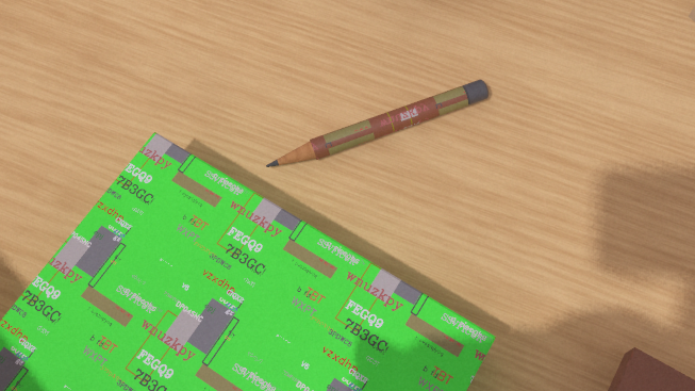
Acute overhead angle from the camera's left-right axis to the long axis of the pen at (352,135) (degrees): 20
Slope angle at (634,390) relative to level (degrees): 0
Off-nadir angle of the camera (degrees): 21
